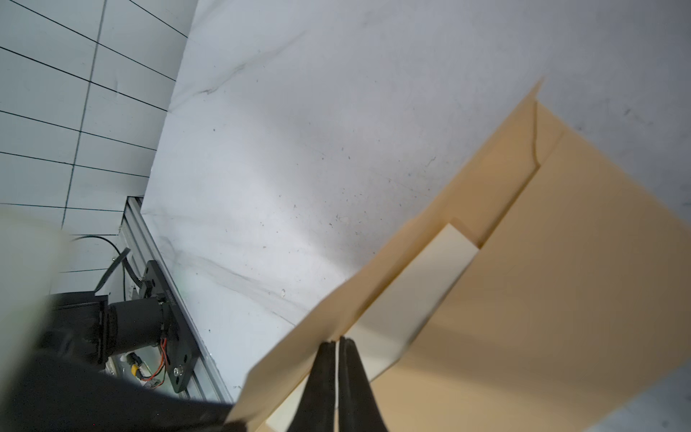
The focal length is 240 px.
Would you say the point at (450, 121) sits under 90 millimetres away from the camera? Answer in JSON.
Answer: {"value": false}
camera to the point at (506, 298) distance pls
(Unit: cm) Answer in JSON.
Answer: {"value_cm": 13.0}
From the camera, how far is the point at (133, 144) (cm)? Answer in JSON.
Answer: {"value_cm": 47.3}
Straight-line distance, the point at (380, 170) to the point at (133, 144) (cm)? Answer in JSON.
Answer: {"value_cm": 53.2}
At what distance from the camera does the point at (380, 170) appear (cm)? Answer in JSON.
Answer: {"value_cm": 18.0}
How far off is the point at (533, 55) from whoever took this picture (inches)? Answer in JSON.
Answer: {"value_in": 5.2}
